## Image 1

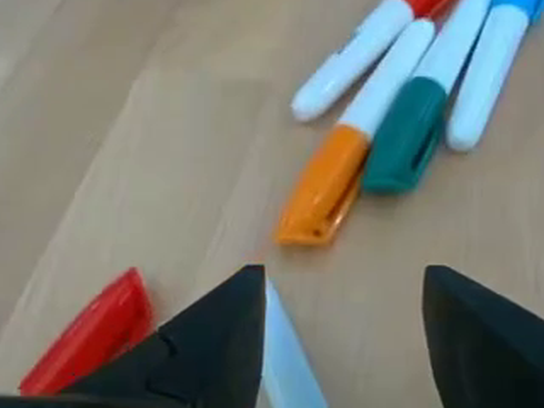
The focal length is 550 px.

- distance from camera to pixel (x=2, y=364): 14.6 cm.
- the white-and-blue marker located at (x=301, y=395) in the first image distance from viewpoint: 12.2 cm.
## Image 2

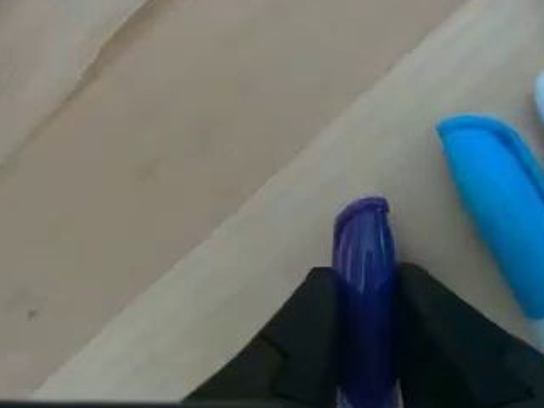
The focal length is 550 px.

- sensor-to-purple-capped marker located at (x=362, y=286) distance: 9.2 cm.
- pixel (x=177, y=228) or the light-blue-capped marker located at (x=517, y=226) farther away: Pixel (x=177, y=228).
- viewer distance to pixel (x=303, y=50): 10.8 cm.
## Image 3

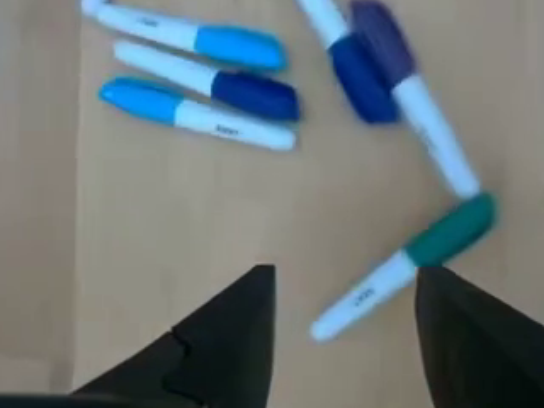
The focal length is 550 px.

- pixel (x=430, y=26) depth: 21.3 cm.
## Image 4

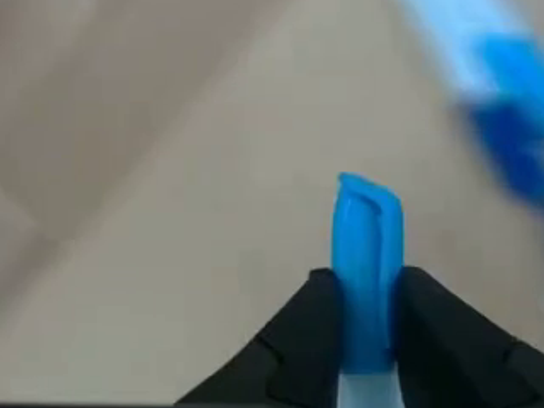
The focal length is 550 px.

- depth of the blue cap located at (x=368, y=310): 9.5 cm.
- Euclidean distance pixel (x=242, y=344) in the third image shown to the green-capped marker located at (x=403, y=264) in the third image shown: 14.7 cm.
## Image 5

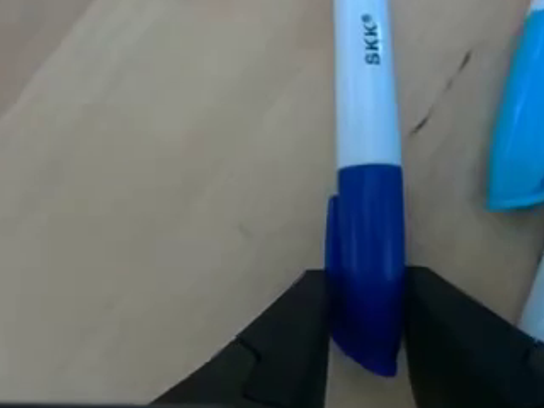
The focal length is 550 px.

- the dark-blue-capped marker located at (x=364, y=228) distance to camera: 9.4 cm.
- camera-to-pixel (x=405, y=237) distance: 10.1 cm.
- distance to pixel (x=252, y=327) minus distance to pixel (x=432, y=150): -2.4 cm.
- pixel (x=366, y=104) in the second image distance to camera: 10.4 cm.
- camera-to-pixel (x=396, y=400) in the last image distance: 10.0 cm.
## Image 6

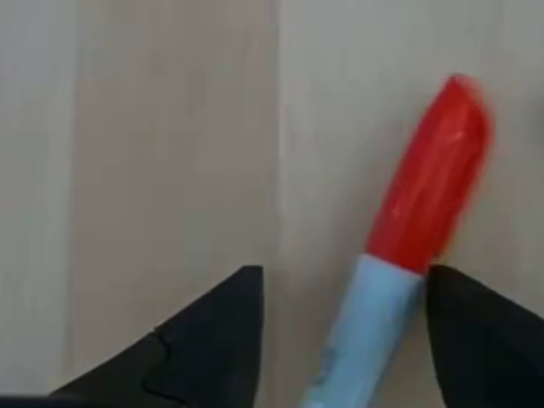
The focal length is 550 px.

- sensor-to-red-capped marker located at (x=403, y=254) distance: 10.2 cm.
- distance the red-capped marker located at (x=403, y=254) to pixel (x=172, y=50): 7.0 cm.
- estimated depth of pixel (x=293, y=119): 12.0 cm.
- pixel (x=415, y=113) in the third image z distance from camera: 20.7 cm.
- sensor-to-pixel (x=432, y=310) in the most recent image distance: 10.1 cm.
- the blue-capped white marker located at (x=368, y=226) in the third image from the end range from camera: 10.0 cm.
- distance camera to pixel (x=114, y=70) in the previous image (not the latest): 11.2 cm.
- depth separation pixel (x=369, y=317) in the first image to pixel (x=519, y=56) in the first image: 3.3 cm.
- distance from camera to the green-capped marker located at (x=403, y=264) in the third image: 20.9 cm.
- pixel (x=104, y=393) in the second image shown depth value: 11.6 cm.
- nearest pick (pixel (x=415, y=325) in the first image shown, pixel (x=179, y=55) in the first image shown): Pixel (x=415, y=325) in the first image shown.
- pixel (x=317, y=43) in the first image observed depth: 18.7 cm.
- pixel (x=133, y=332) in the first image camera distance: 14.1 cm.
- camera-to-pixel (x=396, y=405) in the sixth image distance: 10.9 cm.
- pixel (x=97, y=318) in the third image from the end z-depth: 18.3 cm.
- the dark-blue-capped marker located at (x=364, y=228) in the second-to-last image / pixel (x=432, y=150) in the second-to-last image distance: 2.2 cm.
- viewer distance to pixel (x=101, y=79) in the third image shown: 25.1 cm.
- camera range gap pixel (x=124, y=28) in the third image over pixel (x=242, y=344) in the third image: 16.6 cm.
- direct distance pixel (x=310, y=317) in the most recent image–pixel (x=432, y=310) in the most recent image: 2.6 cm.
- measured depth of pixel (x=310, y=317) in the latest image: 11.5 cm.
